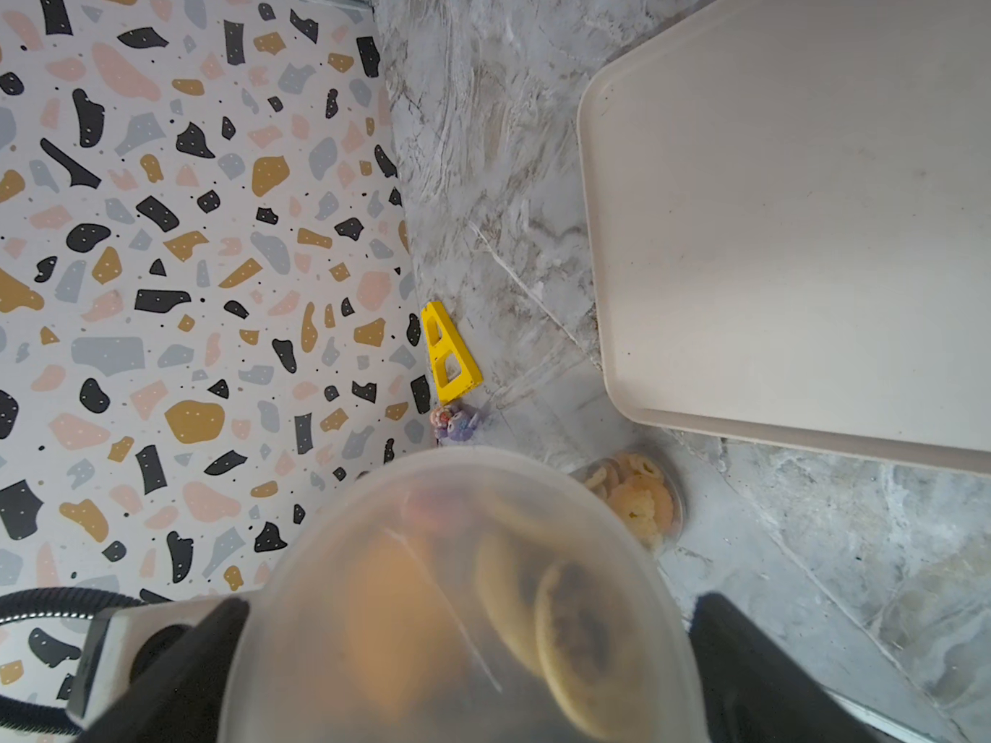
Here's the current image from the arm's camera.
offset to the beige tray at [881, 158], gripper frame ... 21.8cm to the right, 5.4cm up, 21.5cm forward.
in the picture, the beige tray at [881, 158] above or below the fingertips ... Above.
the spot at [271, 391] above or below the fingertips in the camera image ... Above.
